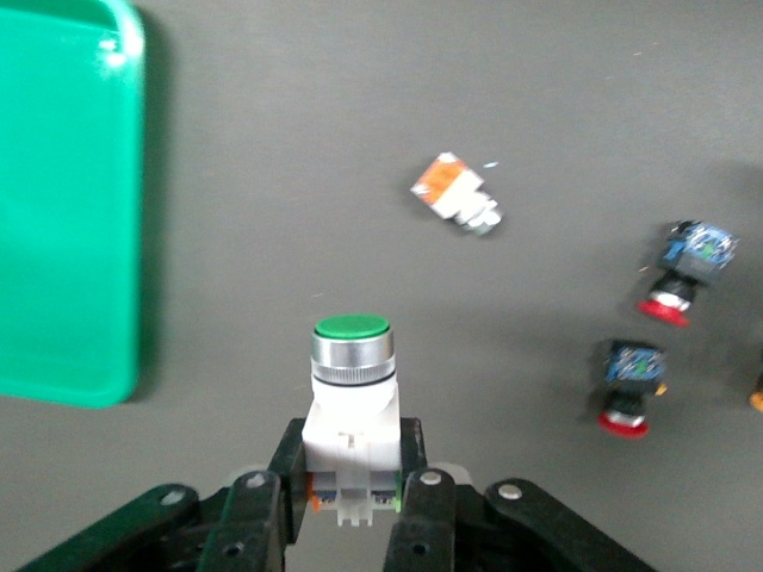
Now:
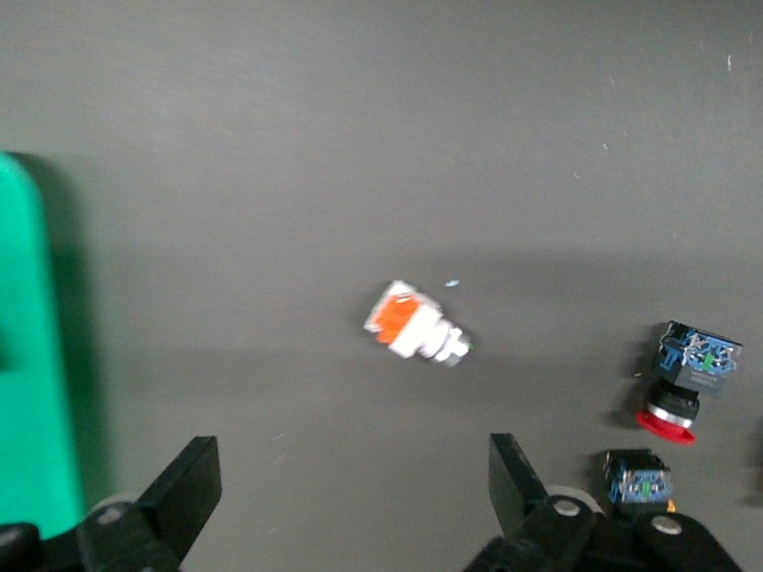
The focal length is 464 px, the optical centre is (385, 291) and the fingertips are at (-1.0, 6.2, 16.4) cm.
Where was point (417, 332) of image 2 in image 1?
[457, 196]
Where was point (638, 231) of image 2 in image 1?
[657, 134]
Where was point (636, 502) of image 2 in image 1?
[630, 379]
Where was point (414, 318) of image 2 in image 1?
[456, 181]
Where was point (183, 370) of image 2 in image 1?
[243, 216]
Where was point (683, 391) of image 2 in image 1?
[682, 279]
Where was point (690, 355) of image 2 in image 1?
[692, 245]
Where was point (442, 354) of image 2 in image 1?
[475, 221]
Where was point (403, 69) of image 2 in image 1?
out of view
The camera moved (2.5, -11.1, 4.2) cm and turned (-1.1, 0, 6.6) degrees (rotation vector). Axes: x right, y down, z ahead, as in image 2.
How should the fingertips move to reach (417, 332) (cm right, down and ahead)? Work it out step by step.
Same point in image 1: (457, 196)
Lens distortion: small
With the camera's turn undone = (457, 196) rotated by (1.1, 0, -6.6) degrees = (445, 179)
Disparity in y = 179 - 332 = -153 px
Pixels from centre = 179 - 291 = -112 px
Depth = (focal length · move down - pixels from centre · move ahead) / disparity = (464 · (-11.1) - (-112) · 4.2) / (-153) = (-5150.4 - (-470.4)) / (-153) = -4680 / (-153) = 30.6 cm
Right of the camera = (x - centre x) · depth / focal length = (417 - 385) · 30.6 / 464 = 2.1 cm
Down from the camera = (y - centre y) · depth / focal length = (332 - 291) · 30.6 / 464 = 2.7 cm
From the fingertips = (right, down, depth) - fingertips = (2.1, 2.7, 30.6) - (-1.0, 6.2, 16.4) = (3.1, -3.5, 14.2) cm
Between the fingers? no
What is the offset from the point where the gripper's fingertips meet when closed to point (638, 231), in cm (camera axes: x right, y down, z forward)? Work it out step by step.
Same point in image 1: (657, 134)
Lens distortion: small
With the camera's turn undone = (657, 134) rotated by (1.1, 0, -6.6) degrees = (638, 93)
Disparity in y = 93 - 231 = -138 px
Pixels from centre = 93 - 291 = -198 px
Depth = (focal length · move down - pixels from centre · move ahead) / disparity = (464 · (-11.1) - (-198) · 4.2) / (-138) = (-5150.4 - (-831.6)) / (-138) = -4318.8 / (-138) = 31.3 cm
Right of the camera ≈ 17.3 cm
Down from the camera ≈ -4.0 cm
From the fingertips = (right, down, depth) - fingertips = (17.3, -4.0, 31.3) - (-1.0, 6.2, 16.4) = (18.3, -10.2, 14.9) cm
Between the fingers? no
